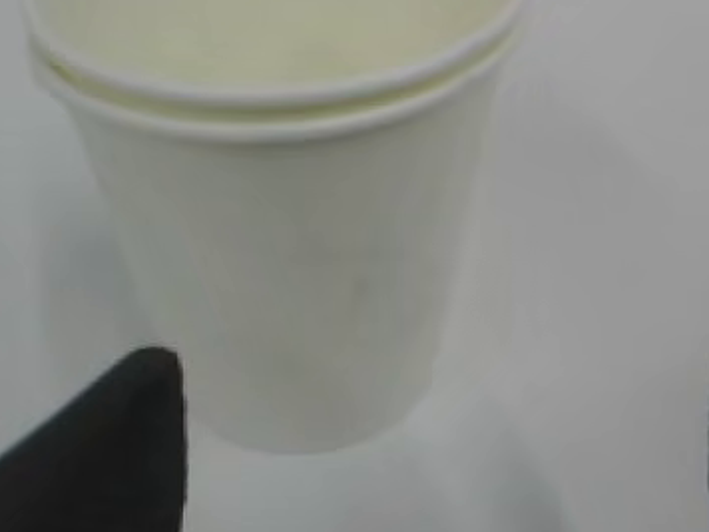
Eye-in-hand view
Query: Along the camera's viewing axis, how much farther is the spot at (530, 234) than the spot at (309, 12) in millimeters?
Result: 46 millimeters
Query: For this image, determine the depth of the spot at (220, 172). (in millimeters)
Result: 129 millimeters
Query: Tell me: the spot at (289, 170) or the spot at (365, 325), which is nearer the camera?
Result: the spot at (289, 170)
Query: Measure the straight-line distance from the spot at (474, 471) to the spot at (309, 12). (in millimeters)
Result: 90 millimeters
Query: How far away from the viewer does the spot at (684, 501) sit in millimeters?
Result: 175 millimeters
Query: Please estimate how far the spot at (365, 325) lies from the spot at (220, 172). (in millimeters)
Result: 43 millimeters
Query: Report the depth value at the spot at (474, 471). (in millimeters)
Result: 182 millimeters
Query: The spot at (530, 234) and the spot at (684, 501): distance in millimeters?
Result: 73 millimeters
